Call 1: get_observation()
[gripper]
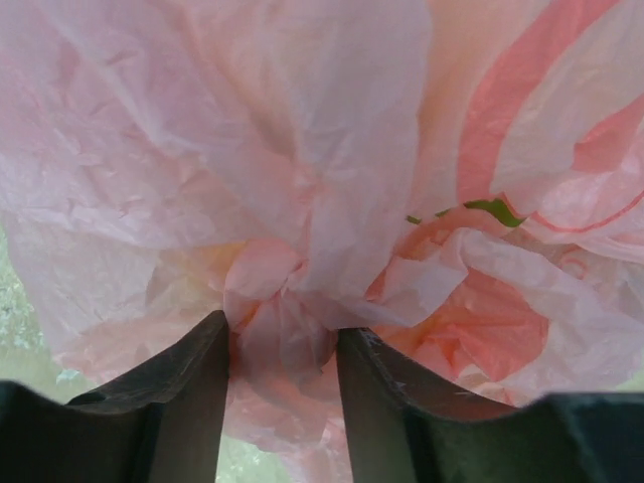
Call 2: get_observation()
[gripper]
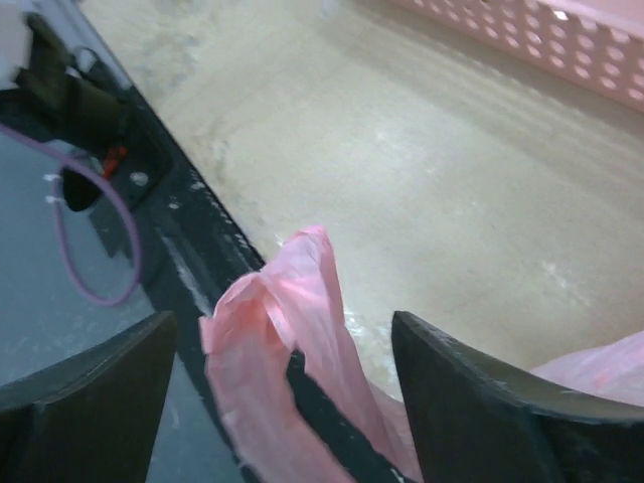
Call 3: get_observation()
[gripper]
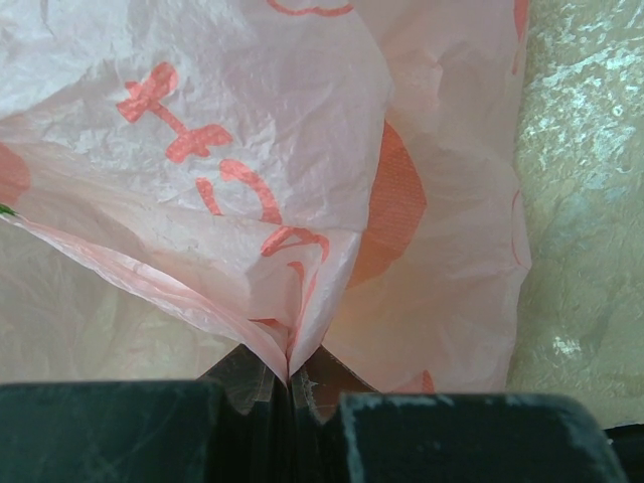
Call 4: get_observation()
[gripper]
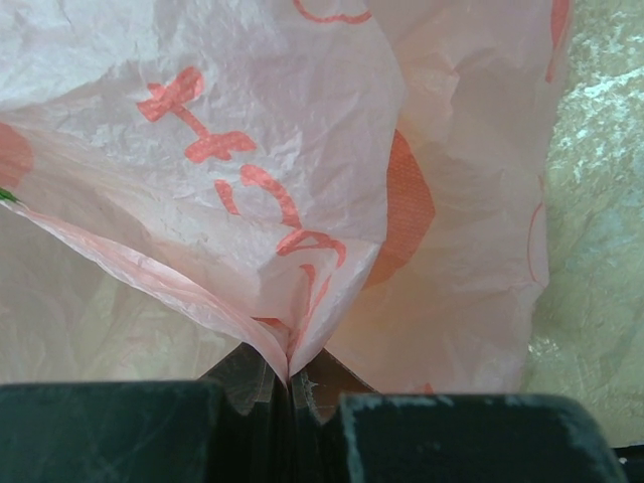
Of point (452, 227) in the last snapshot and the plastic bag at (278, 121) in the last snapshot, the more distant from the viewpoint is point (452, 227) in the last snapshot.
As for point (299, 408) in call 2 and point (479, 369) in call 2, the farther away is point (299, 408) in call 2.
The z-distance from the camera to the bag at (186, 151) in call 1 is 11.3 cm.
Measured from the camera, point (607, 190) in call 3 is 19.6 cm away.
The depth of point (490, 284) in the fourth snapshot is 21.0 cm.
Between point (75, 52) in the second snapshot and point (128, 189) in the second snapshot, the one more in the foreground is point (128, 189) in the second snapshot.
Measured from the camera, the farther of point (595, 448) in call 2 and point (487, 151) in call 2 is point (487, 151) in call 2.
